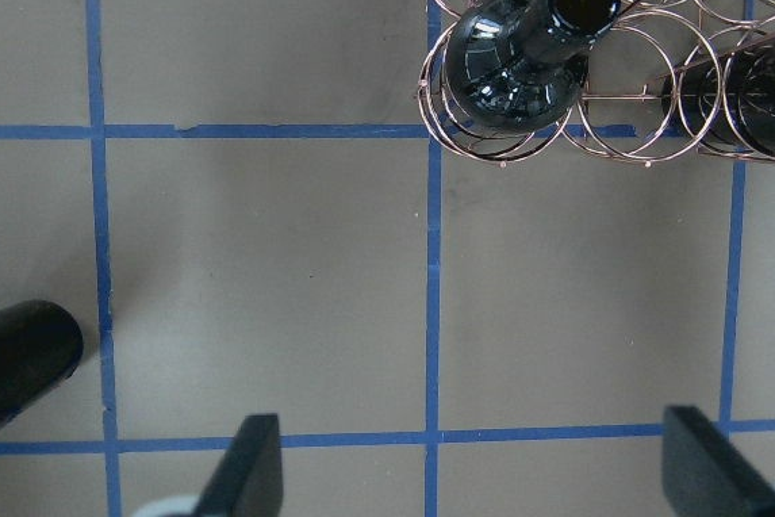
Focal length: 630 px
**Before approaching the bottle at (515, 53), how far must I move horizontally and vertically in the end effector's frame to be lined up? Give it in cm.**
Shift 2.9 cm to the right and 10.8 cm up.

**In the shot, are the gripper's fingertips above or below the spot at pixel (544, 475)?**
In the shot, the gripper's fingertips are above the spot at pixel (544, 475).

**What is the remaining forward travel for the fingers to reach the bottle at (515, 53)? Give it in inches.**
Looks like 4.9 in.

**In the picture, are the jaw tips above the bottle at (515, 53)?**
No.

